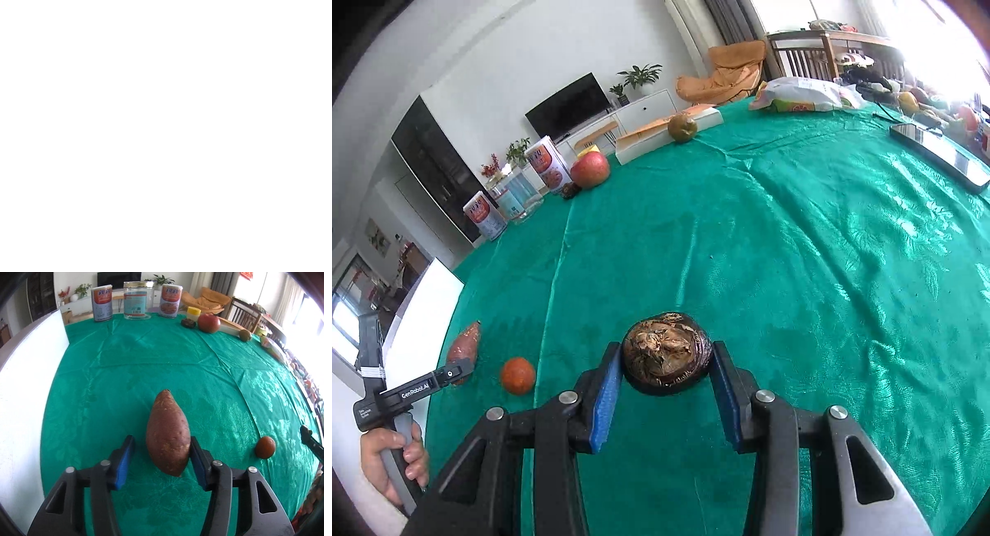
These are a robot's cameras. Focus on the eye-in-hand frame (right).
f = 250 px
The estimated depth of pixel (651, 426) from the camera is 12.7cm.
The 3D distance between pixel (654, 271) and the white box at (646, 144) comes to 30.7cm.
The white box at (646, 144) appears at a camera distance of 40.0cm.
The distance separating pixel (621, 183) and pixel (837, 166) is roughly 29.5cm.
